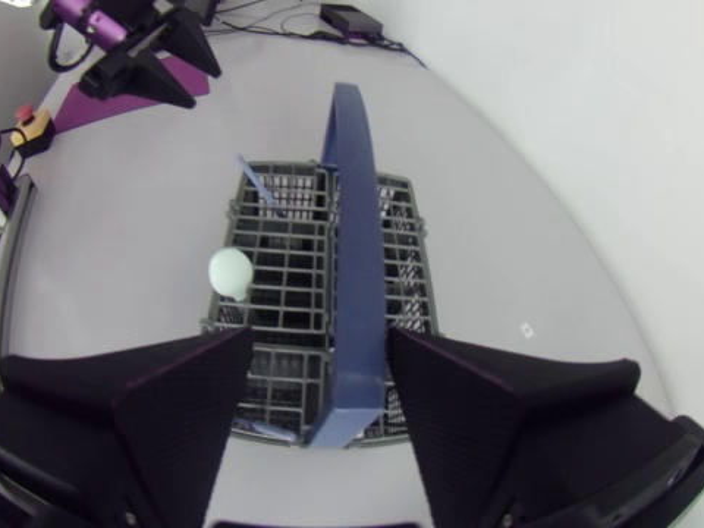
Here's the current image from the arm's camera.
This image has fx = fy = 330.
<question>how far the pale-bowled spoon at pixel (229,270) from the blue handle at pixel (352,220)
Round it. Answer in a sentence.</question>
<answer>The distance of the pale-bowled spoon at pixel (229,270) from the blue handle at pixel (352,220) is about 10 cm.</answer>
<question>How much distance separates the camera from the spot at (253,103)? Round it. Answer in a sentence.</question>
<answer>Seen from the camera, the spot at (253,103) lies at a depth of 53 cm.</answer>
<question>Report the point-to-point distance between the spot at (77,167) and the spot at (260,452). Round it. Answer in a sentence.</question>
<answer>The spot at (77,167) and the spot at (260,452) are 49 cm apart.</answer>
<question>Distance from camera to the spot at (260,452): does it exceed 10 cm? Reply YES or NO.</question>
<answer>YES</answer>
